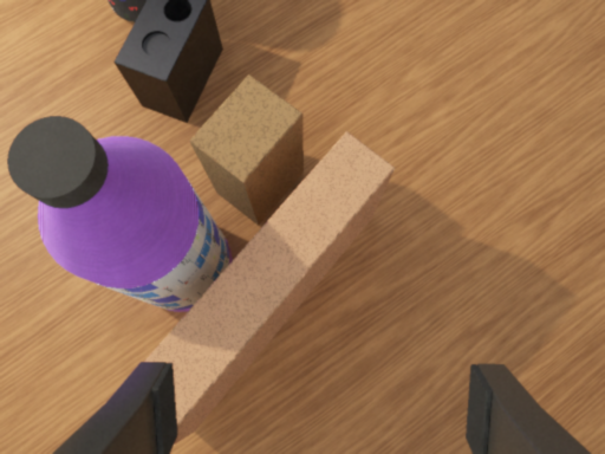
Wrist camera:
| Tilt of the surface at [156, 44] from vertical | 90 degrees |
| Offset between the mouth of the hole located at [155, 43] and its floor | 0.3 centimeters |
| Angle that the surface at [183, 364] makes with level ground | 0 degrees |
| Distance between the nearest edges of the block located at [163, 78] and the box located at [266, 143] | 5.4 centimeters |
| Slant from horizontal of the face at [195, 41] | 90 degrees |
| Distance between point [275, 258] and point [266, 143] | 6.7 centimeters |
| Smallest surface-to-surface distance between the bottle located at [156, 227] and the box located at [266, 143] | 1.9 centimeters |
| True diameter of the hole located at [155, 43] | 1.9 centimeters |
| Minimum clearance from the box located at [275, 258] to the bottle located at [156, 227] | 1.5 centimeters |
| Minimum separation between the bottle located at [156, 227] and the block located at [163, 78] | 7.3 centimeters |
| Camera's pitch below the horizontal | 76 degrees |
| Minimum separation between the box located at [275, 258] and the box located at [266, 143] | 2.6 centimeters |
